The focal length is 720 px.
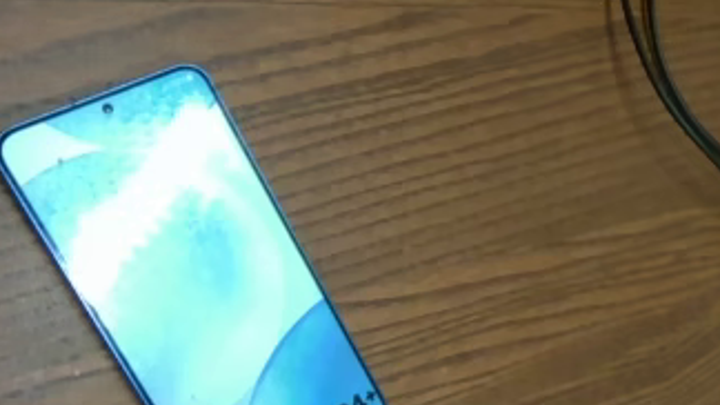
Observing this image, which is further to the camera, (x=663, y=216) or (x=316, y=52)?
(x=663, y=216)

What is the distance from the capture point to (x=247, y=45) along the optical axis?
11.83 inches

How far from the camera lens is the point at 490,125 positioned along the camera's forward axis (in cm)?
35.2

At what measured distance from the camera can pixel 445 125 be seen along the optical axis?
13.38 inches

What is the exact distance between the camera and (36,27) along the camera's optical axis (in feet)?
0.873

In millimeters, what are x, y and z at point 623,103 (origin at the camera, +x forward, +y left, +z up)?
(403, -153, 58)

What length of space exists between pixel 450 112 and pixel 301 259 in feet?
0.354

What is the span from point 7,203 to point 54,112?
0.108 ft

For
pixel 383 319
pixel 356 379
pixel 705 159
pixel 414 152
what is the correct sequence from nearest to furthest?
pixel 356 379, pixel 383 319, pixel 414 152, pixel 705 159

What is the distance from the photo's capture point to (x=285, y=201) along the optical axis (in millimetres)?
297

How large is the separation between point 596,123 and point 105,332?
0.883ft

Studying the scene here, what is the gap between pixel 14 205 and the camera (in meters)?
0.253

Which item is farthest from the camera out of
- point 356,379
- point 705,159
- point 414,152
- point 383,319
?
point 705,159

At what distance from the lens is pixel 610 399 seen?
0.361 m

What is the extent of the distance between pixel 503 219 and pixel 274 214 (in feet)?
0.392

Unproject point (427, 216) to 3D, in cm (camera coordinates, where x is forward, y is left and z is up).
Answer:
(32.7, -3.2, -0.7)

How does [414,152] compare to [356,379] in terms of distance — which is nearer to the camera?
[356,379]

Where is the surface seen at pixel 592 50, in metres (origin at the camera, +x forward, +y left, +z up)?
(0.397, -0.132, 0.087)

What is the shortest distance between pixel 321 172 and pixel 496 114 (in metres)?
0.102

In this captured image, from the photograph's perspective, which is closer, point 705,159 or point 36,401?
point 36,401

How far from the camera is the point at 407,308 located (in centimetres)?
31.4

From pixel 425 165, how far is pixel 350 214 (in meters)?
0.046

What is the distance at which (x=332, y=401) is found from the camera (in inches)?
11.09
